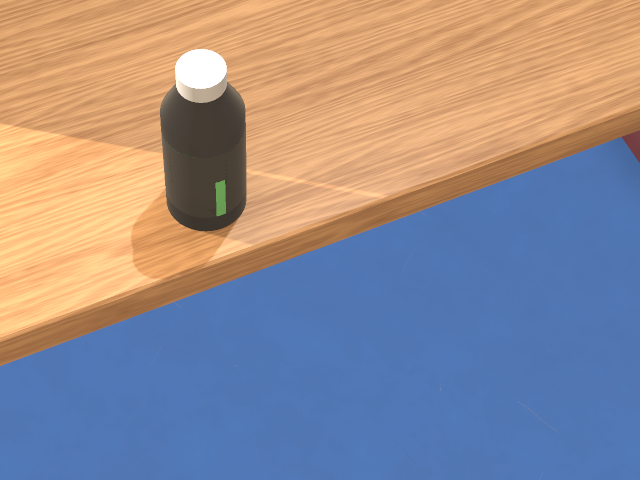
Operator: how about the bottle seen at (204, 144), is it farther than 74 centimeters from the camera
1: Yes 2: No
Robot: 1
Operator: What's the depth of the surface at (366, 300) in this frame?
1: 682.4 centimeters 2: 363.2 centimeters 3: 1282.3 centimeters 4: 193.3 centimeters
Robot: 4
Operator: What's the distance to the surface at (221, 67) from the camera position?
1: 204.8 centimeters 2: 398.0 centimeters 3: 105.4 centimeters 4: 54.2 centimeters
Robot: 3
